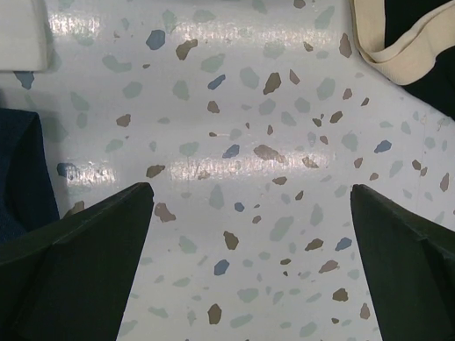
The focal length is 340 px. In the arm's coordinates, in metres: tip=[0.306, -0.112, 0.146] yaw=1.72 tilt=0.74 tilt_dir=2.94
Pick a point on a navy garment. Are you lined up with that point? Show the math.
Navy garment: at (19, 201)
Spot straight below the gripper: (208, 139)
Error right in the picture ≈ -0.123 m
Error up in the picture ≈ -0.029 m
Picture right, in the arm's axes = (cos(yaw), sin(yaw)) = (cos(1.72), sin(1.72)) = (-0.149, 0.989)
Picture up, in the arm's axes = (-sin(yaw), cos(yaw)) = (-0.989, -0.149)
Move = error right × picture right + error up × picture up = -0.123 × (-0.149, 0.989) + (-0.029) × (-0.989, -0.149) = (0.047, -0.117) m
Target = tip + move = (0.306, -0.112) + (0.047, -0.117) = (0.353, -0.229) m
Distance to move = √(0.047² + (-0.117)²) = 0.126 m
Lined up (within 0.02 m)? 0.126 ≥ 0.02, so no
